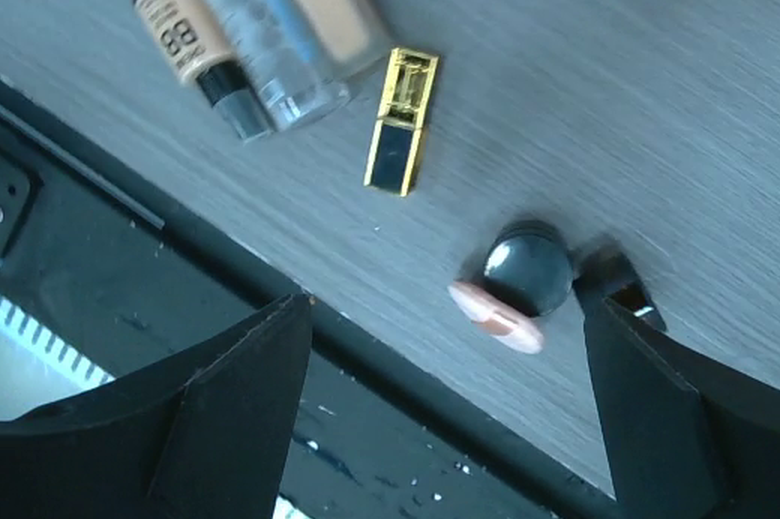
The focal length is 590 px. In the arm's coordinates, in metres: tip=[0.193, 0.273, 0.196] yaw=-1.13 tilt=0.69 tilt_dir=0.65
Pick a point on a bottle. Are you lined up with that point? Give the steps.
Bottle: pixel (267, 30)
Spot straight below the gripper: (505, 201)
Gap right in the picture ≈ -0.115 m
Gap up in the picture ≈ 0.086 m
Picture right, in the arm's axes = (cos(yaw), sin(yaw)) = (cos(-1.13), sin(-1.13)) = (0.427, -0.904)
Picture up, in the arm's axes = (-sin(yaw), cos(yaw)) = (0.904, 0.427)
Move = gap right × picture right + gap up × picture up = -0.115 × (0.427, -0.904) + 0.086 × (0.904, 0.427) = (0.029, 0.141) m
New position = tip + move = (0.193, 0.273) + (0.029, 0.141) = (0.222, 0.414) m
Distance to move = √(0.029² + 0.141²) = 0.144 m
Lined up (within 0.02 m)? 0.144 ≥ 0.02, so no
